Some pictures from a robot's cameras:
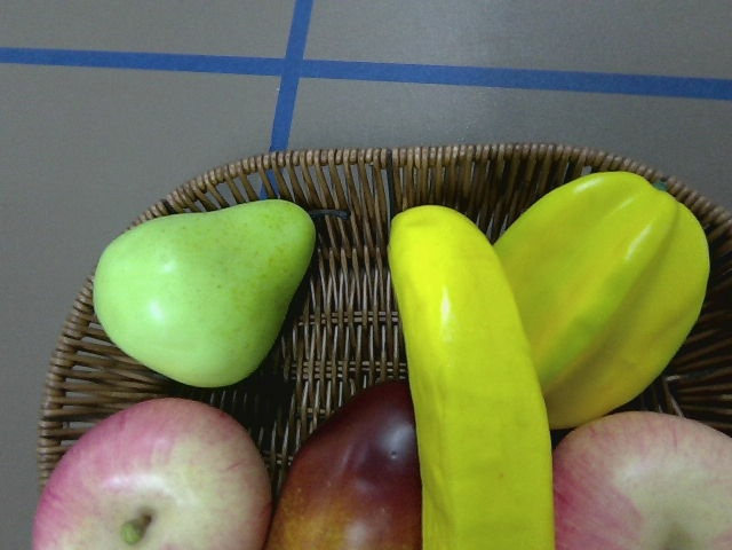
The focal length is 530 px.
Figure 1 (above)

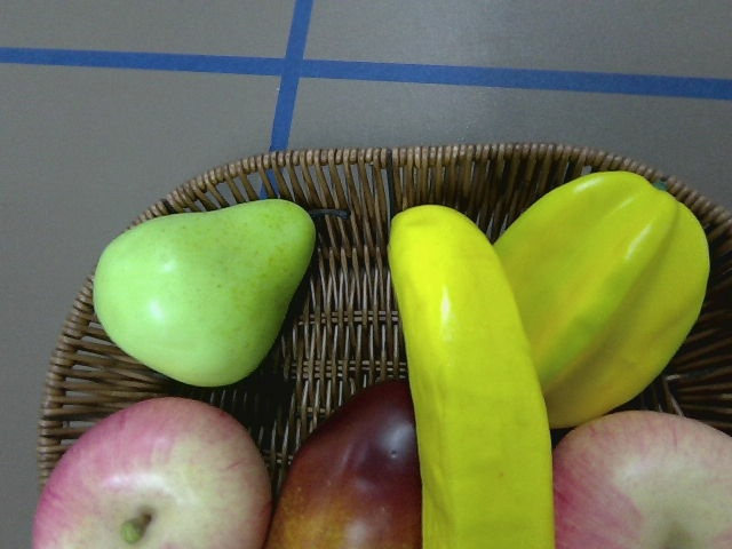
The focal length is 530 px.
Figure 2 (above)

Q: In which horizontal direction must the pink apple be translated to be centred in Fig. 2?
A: right
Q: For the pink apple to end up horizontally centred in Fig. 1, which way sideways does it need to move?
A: right
